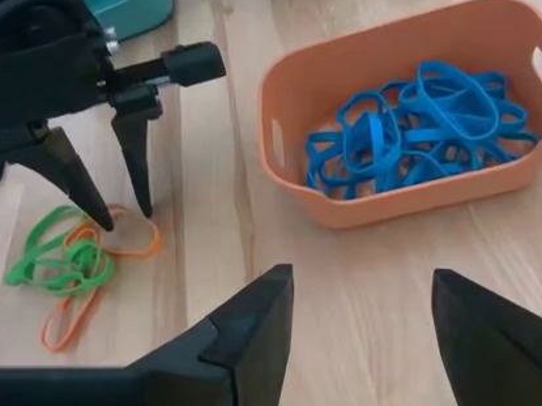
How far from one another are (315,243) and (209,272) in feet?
0.22

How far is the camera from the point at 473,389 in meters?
0.08

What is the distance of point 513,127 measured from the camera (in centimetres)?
20.3

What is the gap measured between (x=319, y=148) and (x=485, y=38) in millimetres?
119

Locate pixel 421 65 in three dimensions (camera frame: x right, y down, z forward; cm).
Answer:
(9.0, -8.2, 24.4)

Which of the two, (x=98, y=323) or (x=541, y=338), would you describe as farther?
(x=98, y=323)

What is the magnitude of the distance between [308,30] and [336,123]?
0.12m

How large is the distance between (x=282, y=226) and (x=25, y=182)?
0.24 meters

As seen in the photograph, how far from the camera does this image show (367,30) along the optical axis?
0.24 metres

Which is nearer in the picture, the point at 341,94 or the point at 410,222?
the point at 410,222

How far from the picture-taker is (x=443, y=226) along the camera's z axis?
0.731 ft

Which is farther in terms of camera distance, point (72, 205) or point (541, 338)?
point (72, 205)

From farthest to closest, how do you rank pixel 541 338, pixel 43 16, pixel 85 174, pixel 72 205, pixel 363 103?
1. pixel 72 205
2. pixel 85 174
3. pixel 363 103
4. pixel 43 16
5. pixel 541 338

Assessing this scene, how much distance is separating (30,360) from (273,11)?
33.0cm

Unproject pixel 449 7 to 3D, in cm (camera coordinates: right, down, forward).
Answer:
(10.0, -11.0, 22.7)

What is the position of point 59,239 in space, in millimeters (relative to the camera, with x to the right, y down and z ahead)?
(-145, 25, 312)

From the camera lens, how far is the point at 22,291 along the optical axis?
0.31 meters

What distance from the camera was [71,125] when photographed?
0.40 metres

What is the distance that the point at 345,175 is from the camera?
0.827 ft

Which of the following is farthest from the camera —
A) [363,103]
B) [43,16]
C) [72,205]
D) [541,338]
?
[72,205]

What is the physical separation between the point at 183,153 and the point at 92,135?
4.00 inches

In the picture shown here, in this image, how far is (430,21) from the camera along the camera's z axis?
23.3cm

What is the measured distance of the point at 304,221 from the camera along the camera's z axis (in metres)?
0.26
